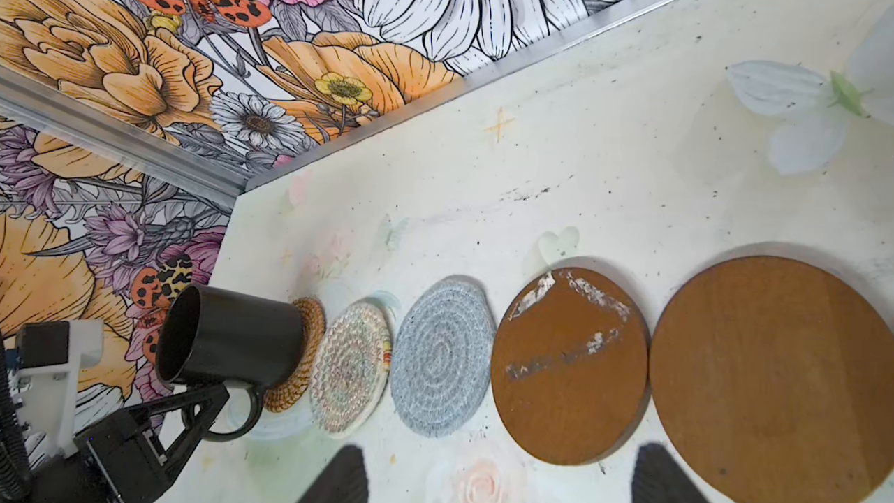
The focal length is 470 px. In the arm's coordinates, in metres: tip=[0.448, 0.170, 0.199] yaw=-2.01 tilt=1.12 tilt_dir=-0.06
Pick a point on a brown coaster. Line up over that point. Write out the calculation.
Brown coaster: at (566, 365)
Where the gripper would land: (727, 479)
Error right in the picture ≈ -0.079 m
Error up in the picture ≈ 0.058 m
Picture right, in the arm's axes = (cos(yaw), sin(yaw)) = (cos(-2.01), sin(-2.01)) = (-0.425, -0.905)
Picture up, in the arm's axes = (-sin(yaw), cos(yaw)) = (0.905, -0.425)
Move = error right × picture right + error up × picture up = -0.079 × (-0.425, -0.905) + 0.058 × (0.905, -0.425) = (0.086, 0.047) m
Target = tip + move = (0.448, 0.170) + (0.086, 0.047) = (0.534, 0.217) m
Distance to move = √(0.086² + 0.047²) = 0.098 m
Lined up to begin with (within 0.02 m)? 0.098 ≥ 0.02, so no
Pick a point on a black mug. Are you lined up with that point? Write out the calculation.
Black mug: at (230, 339)
Where the gripper would land: (727, 479)
Error right in the picture ≈ -0.370 m
Error up in the picture ≈ 0.106 m
Picture right, in the arm's axes = (cos(yaw), sin(yaw)) = (cos(-2.01), sin(-2.01)) = (-0.425, -0.905)
Picture up, in the arm's axes = (-sin(yaw), cos(yaw)) = (0.905, -0.425)
Move = error right × picture right + error up × picture up = -0.370 × (-0.425, -0.905) + 0.106 × (0.905, -0.425) = (0.253, 0.290) m
Target = tip + move = (0.448, 0.170) + (0.253, 0.290) = (0.701, 0.460) m
Distance to move = √(0.253² + 0.290²) = 0.385 m
Lined up (within 0.02 m)? 0.385 ≥ 0.02, so no
